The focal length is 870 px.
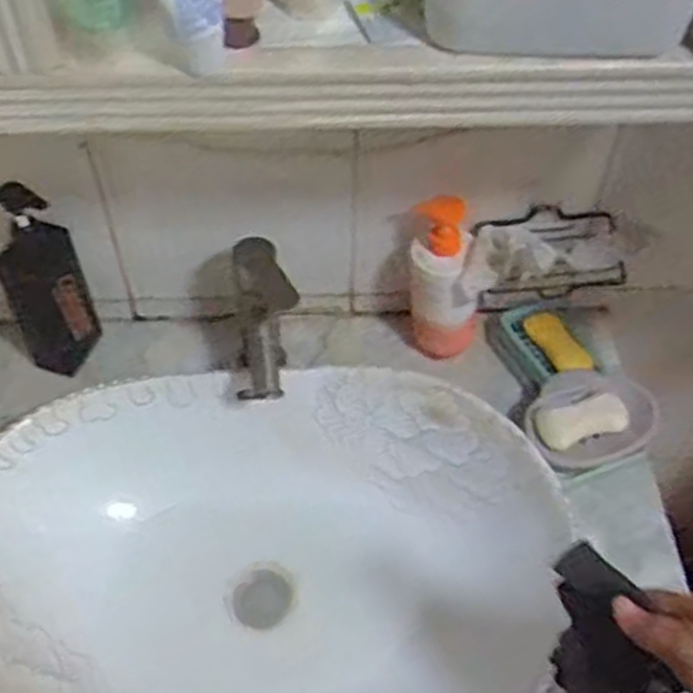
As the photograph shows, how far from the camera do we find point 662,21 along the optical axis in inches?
23.94

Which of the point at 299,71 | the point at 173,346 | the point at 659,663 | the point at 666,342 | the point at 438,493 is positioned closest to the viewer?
the point at 659,663

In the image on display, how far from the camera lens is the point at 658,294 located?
120.1 cm

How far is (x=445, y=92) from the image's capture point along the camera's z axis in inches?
29.04

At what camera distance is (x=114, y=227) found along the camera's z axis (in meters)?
0.926

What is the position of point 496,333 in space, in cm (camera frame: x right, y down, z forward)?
(17.2, -1.5, 100.2)

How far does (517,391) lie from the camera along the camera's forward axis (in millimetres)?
988

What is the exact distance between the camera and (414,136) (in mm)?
832

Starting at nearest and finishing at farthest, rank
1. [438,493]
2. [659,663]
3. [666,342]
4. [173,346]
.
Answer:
1. [659,663]
2. [438,493]
3. [173,346]
4. [666,342]

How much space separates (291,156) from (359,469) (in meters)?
0.342

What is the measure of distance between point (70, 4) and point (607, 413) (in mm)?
631

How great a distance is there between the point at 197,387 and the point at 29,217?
9.29 inches

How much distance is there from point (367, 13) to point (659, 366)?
0.850 metres

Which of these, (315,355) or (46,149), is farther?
(315,355)

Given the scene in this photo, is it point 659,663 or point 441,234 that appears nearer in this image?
point 659,663

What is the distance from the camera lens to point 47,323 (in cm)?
92.1

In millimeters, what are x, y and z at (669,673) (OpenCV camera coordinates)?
(197, 199, 538)

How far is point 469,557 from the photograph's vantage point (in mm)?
915

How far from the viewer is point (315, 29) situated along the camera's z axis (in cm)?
60.2

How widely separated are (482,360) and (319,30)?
1.641 ft

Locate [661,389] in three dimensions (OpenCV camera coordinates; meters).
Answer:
(0.476, 0.064, 1.325)
